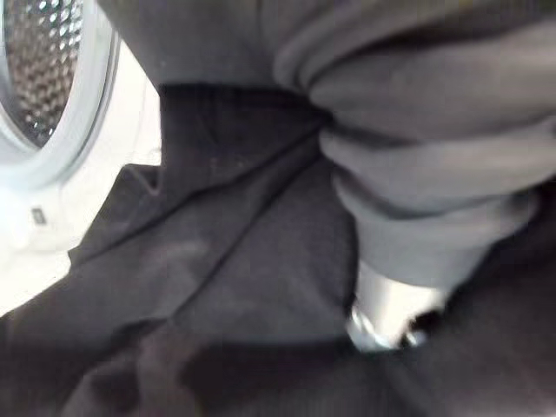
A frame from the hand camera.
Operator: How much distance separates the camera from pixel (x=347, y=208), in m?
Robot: 0.082
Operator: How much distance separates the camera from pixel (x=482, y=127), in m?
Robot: 0.083
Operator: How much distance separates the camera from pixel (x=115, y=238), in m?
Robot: 0.116
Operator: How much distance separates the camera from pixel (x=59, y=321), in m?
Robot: 0.128
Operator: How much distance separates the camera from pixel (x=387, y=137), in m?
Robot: 0.083
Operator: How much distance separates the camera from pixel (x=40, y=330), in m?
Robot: 0.128
